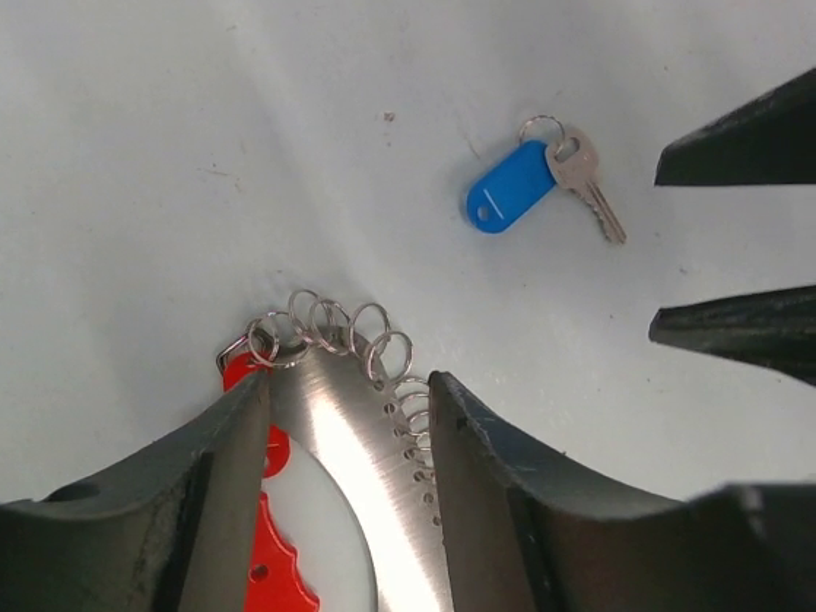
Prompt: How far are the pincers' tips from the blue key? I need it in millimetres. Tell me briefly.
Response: 125 mm in a straight line.

